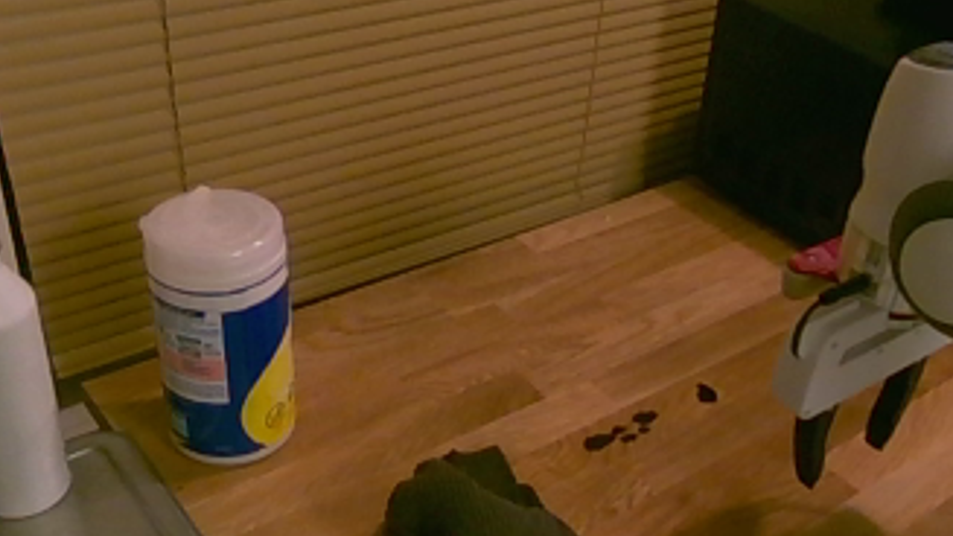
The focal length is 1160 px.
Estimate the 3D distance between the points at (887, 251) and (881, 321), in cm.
5.8
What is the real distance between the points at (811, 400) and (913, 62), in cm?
23.7
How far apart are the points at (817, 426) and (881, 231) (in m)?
0.163
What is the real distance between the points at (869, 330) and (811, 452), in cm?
12.2
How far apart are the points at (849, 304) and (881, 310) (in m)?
0.025
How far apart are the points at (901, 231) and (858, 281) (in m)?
0.123
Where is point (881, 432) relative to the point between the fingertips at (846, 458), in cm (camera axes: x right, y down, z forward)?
3.2, -1.9, 1.5
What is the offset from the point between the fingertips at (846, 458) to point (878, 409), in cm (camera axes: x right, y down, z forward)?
2.9, -3.8, 1.0
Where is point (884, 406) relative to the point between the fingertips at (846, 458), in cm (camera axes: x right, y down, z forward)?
3.2, -4.1, 0.4
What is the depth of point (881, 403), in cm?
93.5
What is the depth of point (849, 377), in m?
0.824
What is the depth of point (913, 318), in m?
0.816
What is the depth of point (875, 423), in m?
0.946
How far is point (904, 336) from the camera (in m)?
0.846
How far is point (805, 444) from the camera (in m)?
0.881
